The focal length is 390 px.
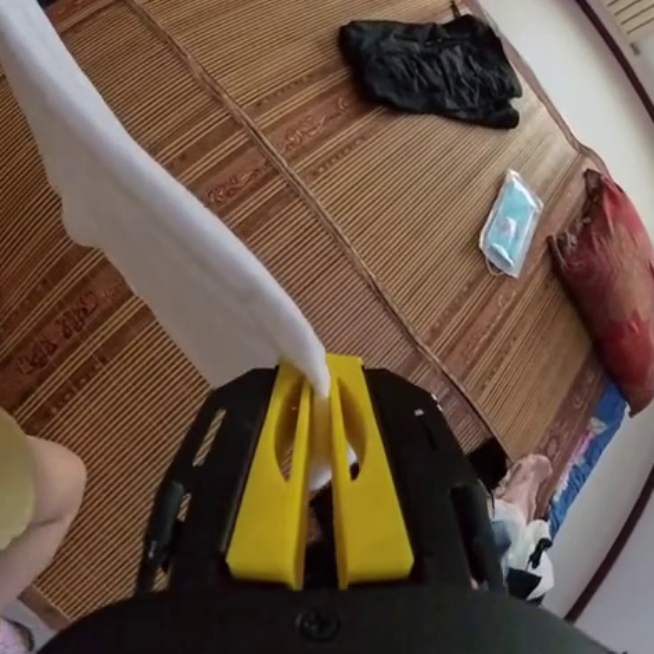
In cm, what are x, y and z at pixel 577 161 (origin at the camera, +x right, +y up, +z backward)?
(116.0, 74.9, -150.0)

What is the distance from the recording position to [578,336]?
55.92 inches

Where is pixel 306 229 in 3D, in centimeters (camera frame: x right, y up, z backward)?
(-5.1, 25.3, -99.8)

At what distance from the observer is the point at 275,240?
0.968m

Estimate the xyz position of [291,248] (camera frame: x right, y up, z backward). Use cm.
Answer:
(-8.9, 19.9, -98.3)

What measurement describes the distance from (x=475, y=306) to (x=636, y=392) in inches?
43.74

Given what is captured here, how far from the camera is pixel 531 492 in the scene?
1.263m

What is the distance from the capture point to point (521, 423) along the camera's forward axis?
1.281 m

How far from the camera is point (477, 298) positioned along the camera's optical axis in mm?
1203

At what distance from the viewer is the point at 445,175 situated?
1.177 meters

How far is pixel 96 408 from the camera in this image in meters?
0.813

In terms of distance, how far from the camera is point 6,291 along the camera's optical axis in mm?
733

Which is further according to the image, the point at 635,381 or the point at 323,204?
the point at 635,381

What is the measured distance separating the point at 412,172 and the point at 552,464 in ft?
3.988

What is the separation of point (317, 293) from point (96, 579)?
965mm

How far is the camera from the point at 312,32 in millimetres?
1020

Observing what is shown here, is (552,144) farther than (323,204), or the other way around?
(552,144)

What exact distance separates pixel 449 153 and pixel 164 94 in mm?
897

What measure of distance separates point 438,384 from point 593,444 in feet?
3.251

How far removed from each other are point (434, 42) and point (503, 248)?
2.588 feet
